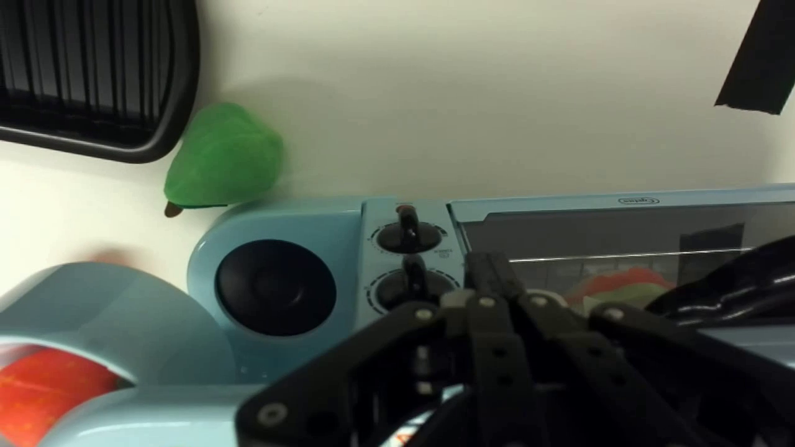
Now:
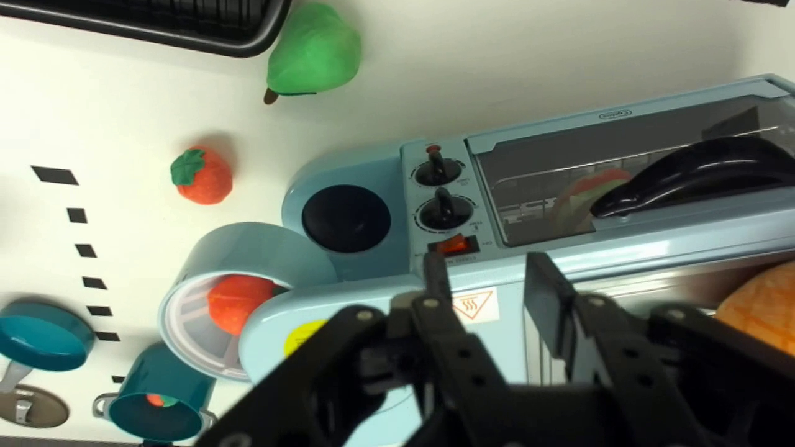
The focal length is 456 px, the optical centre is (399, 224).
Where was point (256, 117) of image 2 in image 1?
[161, 229]
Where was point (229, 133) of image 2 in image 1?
[130, 248]
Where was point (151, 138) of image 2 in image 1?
[34, 252]
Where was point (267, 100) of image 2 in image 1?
[169, 214]
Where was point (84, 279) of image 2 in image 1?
out of view
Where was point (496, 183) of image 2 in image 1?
hidden
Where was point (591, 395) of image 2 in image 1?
on the gripper
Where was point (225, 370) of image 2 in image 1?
out of view
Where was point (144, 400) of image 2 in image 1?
out of view
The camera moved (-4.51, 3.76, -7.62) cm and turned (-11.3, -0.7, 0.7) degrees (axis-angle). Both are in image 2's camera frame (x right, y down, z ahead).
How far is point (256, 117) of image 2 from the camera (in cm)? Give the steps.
Same point in image 1: (161, 229)
Lens distortion: small
Corrected for the turn = (161, 229) rotated by (11.3, 0.7, -0.7) degrees = (164, 141)
Disparity in x = 164 − 256 = -92 px
Pixels from centre = 164 − 399 = -235 px
Depth = (focal length × move right − pixels from centre × move ahead) ÷ disparity = (456 × (-4.51) − (-235) × (-7.62)) ÷ (-92) = (-2056.56 − 1790.7) ÷ (-92) = -3847.26 ÷ (-92) = 41.8 cm
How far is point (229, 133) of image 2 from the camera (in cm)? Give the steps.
Same point in image 1: (130, 248)
Lens distortion: small
Corrected for the turn = (130, 248) rotated by (11.3, 0.7, -0.7) degrees = (135, 161)
Disparity in x = 135 − 229 = -94 px
Pixels from centre = 135 − 399 = -264 px
Depth = (focal length × move right − pixels from centre × move ahead) ÷ disparity = (456 × (-4.51) − (-264) × (-7.62)) ÷ (-94) = (-2056.56 − 2011.68) ÷ (-94) = -4068.24 ÷ (-94) = 43.3 cm
